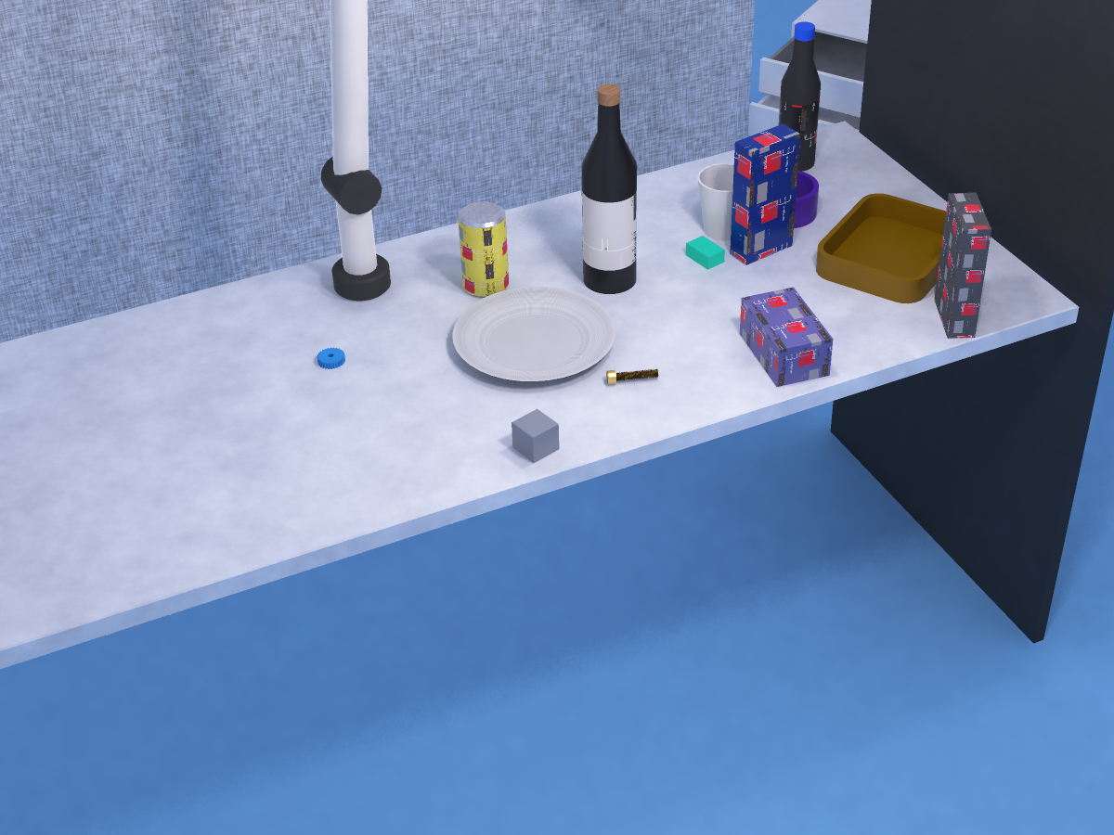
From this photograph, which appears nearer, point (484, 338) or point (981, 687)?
point (484, 338)

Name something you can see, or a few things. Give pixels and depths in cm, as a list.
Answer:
- bottle [802,95]: 261.5 cm
- can [484,249]: 239.1 cm

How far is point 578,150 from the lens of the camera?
3025 millimetres

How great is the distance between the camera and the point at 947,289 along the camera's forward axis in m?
2.332

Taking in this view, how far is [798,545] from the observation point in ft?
9.886

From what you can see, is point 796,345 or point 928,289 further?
point 928,289

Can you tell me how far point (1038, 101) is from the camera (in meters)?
2.408

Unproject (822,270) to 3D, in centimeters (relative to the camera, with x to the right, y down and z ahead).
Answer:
(37.7, -20.9, 245.5)

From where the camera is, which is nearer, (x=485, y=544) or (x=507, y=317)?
(x=507, y=317)

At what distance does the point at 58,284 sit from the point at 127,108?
1.034ft

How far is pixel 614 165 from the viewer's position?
7.628 feet

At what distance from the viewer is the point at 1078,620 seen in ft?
9.365

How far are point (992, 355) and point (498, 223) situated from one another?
2.740 ft

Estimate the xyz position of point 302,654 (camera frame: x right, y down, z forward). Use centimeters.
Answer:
(-41.7, 38.8, 283.5)

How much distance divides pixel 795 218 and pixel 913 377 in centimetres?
49.7

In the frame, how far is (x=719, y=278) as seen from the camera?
2.469 meters

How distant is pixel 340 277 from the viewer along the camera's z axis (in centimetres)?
243.3

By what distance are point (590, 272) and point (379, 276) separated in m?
0.297
